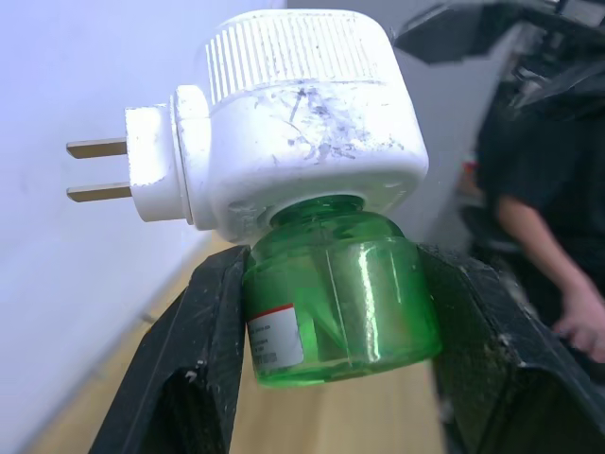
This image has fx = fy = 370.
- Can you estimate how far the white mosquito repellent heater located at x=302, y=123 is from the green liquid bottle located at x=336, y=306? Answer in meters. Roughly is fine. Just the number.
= 0.04
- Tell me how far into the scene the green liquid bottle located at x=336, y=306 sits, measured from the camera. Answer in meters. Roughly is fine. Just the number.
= 0.07
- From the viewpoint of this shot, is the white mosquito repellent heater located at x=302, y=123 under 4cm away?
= No
